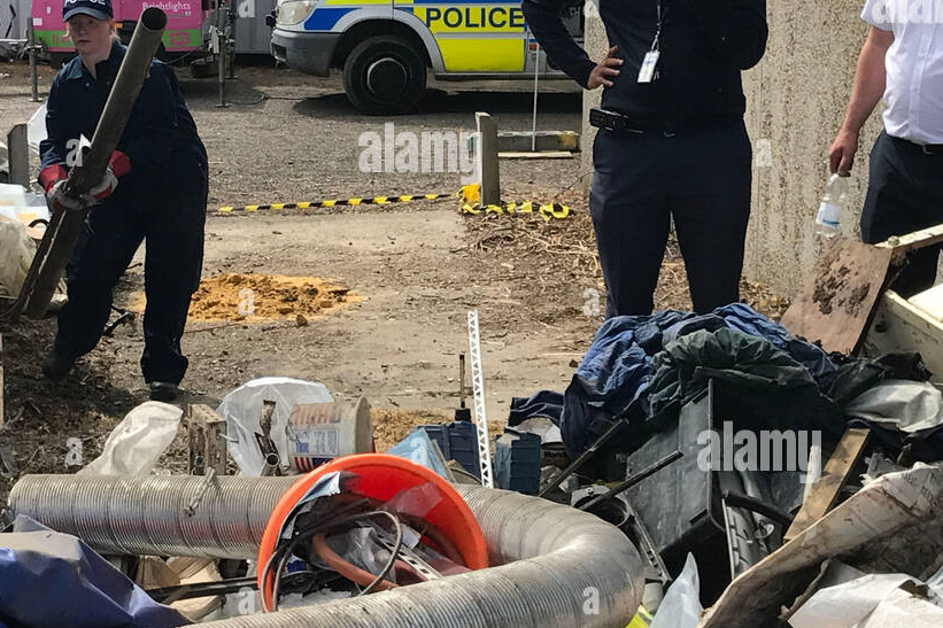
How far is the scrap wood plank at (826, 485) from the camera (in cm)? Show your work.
Edge pixels: (864, 428), (790, 541)
Physical size ≈ 37.7 cm
Size in the image = √((864 − 790)² + (541 − 428)²) = 135 px
Focal length ≈ 1600 px
Distance = focal length × physical size / size in the image = 1600 × 37.7 / 135 = 446.8 cm
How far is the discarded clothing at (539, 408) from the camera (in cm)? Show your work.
Edge pixels: (509, 409), (563, 407)
Physical size ≈ 18.8 cm
Size in the image = √((563 − 509)² + (409 − 407)²) = 54 px
Distance = focal length × physical size / size in the image = 1600 × 18.8 / 54 = 557.0 cm
